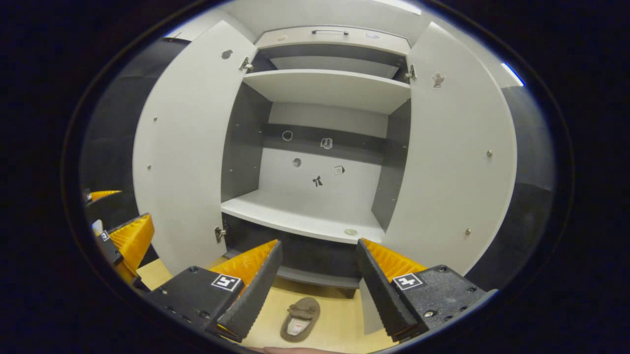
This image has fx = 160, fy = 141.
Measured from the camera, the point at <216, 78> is 24.1 cm away.
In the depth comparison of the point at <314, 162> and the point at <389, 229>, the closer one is the point at <389, 229>.
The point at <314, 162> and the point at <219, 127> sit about 38.2 cm from each other.
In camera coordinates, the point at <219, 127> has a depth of 33.5 cm.
